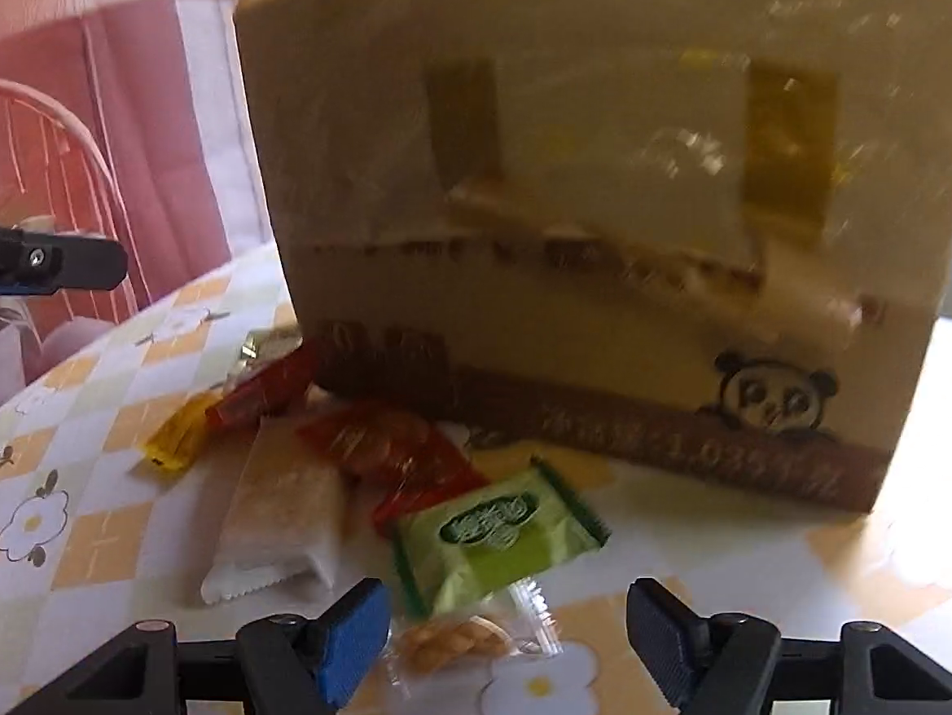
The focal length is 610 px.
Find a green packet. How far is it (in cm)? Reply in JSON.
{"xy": [502, 533], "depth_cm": 21.8}
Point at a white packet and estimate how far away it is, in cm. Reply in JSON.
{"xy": [286, 518], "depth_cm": 22.9}
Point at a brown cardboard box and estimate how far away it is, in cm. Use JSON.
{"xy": [620, 179], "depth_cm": 18.3}
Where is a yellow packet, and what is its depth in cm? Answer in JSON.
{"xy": [173, 448], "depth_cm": 29.6}
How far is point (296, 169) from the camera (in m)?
0.242
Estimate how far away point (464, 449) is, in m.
0.285
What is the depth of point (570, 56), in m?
0.165
